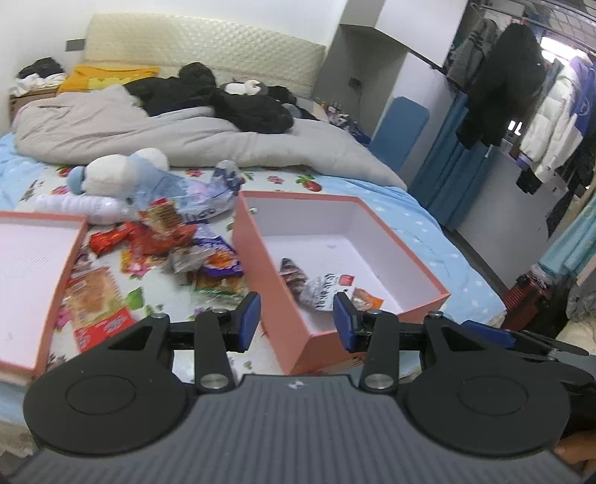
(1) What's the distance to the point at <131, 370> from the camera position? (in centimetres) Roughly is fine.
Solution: 6 cm
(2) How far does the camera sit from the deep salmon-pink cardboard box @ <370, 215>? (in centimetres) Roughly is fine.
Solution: 65 cm
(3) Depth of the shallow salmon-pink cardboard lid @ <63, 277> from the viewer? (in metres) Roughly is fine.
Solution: 0.34 m
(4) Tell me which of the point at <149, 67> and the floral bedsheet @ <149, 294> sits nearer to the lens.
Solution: The floral bedsheet @ <149, 294>
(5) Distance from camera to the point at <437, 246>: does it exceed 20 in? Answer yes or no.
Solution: Yes
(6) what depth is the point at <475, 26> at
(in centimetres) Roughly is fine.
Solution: 106 cm
